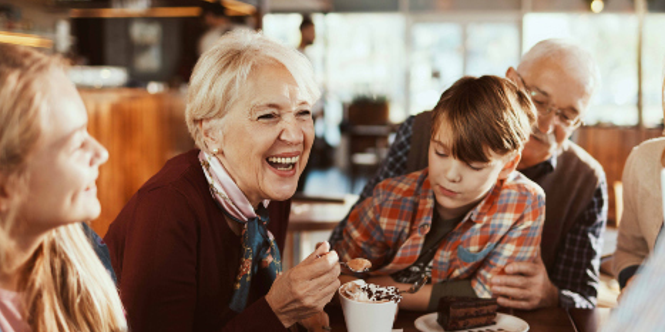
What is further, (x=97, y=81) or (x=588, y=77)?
(x=97, y=81)

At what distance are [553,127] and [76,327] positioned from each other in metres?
1.74

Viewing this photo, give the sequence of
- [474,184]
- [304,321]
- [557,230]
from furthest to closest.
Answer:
1. [557,230]
2. [474,184]
3. [304,321]

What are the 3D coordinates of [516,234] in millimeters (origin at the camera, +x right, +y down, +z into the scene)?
(500, 186, 1851)

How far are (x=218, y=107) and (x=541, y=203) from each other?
3.13 ft

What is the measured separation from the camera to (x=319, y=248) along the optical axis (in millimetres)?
1378

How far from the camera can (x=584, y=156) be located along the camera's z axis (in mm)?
2447

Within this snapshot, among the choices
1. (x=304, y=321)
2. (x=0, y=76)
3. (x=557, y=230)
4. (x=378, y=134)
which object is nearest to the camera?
(x=0, y=76)

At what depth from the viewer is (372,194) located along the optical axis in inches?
85.4

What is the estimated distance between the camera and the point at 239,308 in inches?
61.5

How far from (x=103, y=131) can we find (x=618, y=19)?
9.44 metres

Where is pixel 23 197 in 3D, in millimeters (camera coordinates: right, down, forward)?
(-419, 43, 960)

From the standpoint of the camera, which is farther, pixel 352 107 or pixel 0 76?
pixel 352 107

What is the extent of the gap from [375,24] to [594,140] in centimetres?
779

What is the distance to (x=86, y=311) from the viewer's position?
45.1 inches

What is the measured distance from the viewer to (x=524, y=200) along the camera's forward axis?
189 cm

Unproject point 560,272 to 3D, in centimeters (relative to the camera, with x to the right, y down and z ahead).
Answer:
(78, 37, 232)

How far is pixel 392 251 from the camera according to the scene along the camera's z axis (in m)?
2.00

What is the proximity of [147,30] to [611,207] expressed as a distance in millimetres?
8293

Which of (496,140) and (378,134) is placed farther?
(378,134)

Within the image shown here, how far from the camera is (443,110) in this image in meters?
1.81

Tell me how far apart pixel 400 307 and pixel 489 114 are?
0.54 m

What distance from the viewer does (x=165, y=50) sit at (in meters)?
10.6
